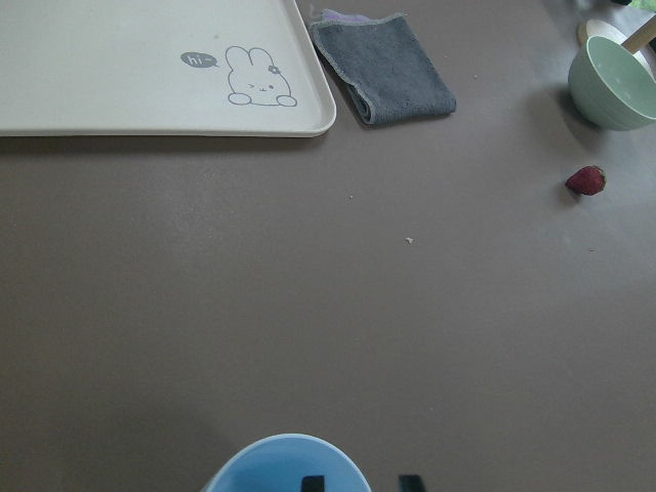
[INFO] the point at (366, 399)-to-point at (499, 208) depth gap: 14.5 centimeters
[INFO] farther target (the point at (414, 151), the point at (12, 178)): the point at (414, 151)
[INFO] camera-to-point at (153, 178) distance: 31.4 centimeters
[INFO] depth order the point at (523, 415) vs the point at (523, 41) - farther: the point at (523, 41)
